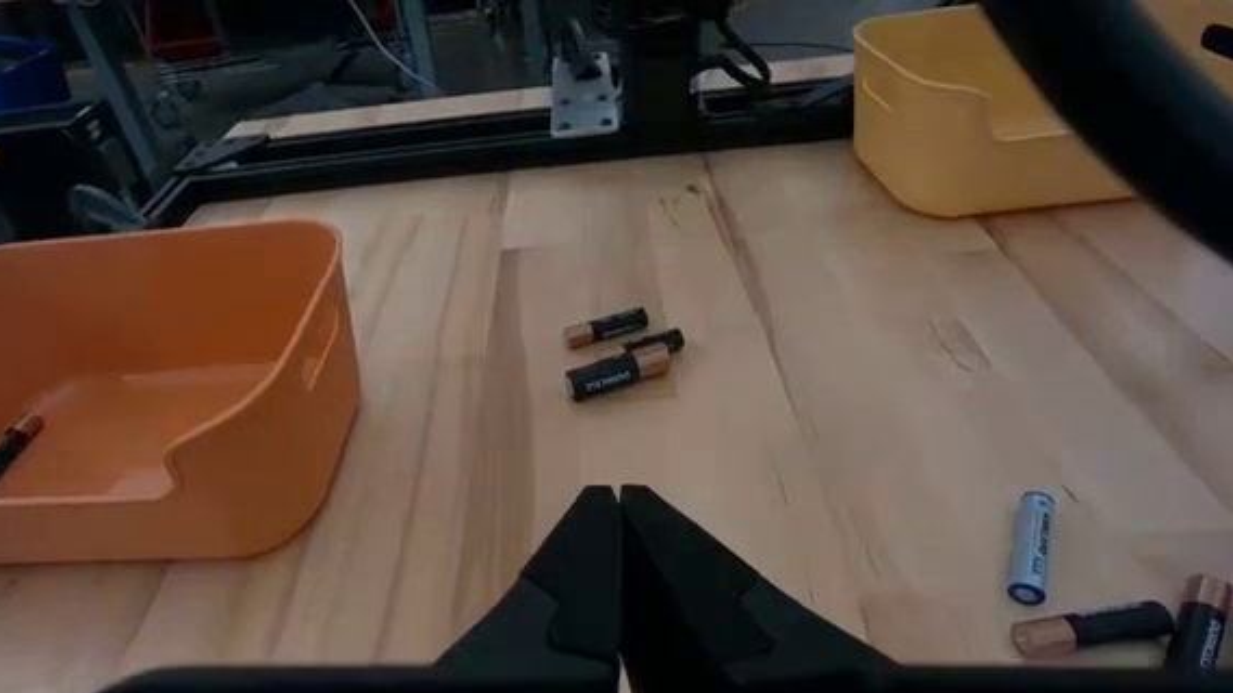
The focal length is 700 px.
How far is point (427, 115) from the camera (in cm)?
61.0
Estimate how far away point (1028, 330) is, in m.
0.32
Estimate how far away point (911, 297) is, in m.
0.35
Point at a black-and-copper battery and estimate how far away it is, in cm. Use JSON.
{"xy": [1136, 620], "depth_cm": 20.8}
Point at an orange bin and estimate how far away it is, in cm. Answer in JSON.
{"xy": [163, 336], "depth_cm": 36.3}
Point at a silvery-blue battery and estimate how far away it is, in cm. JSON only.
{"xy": [1034, 505], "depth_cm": 24.2}
